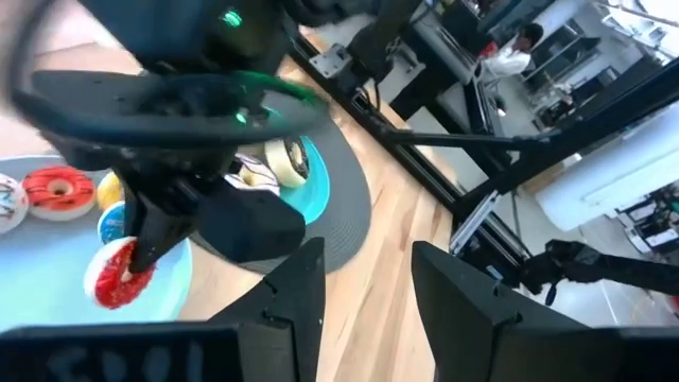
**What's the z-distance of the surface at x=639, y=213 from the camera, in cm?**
around 412.2 centimetres

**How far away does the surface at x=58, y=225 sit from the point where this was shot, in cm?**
around 28.0 centimetres

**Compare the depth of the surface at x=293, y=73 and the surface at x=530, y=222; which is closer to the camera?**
the surface at x=293, y=73

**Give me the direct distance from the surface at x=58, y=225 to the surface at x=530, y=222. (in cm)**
around 395.0 centimetres

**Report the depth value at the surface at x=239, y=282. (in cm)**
around 35.5 centimetres

